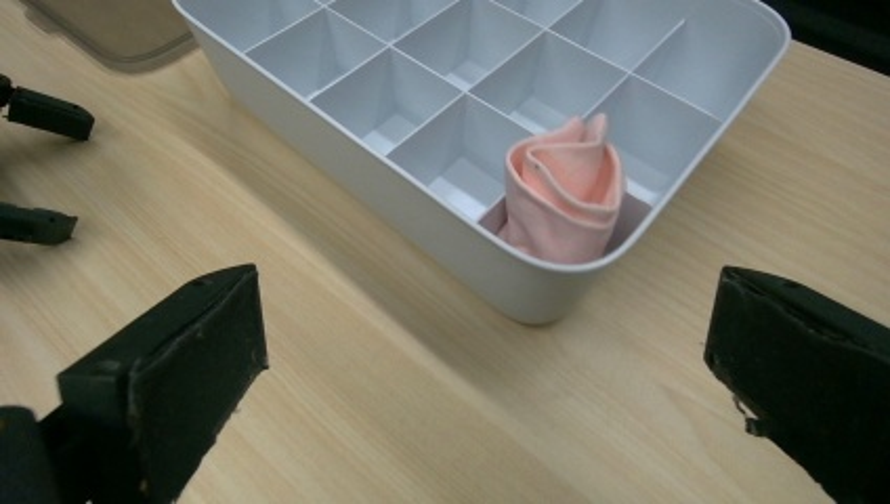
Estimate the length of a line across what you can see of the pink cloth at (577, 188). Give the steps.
Real size ≈ 4.7 cm
Edges: (506, 182), (621, 192)
Apparent size = sqrt((621 - 506)^2 + (192 - 182)^2) = 115 px
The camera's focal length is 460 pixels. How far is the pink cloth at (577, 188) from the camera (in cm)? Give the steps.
Depth = focal length * real size / apparent size = 460 * 4.7 / 115 = 18.8 cm
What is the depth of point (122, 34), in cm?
36.9
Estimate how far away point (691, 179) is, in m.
0.305
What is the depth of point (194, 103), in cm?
33.4
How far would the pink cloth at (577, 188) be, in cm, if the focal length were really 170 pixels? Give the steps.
Depth = focal length * real size / apparent size = 170 * 4.7 / 115 = 6.9 cm
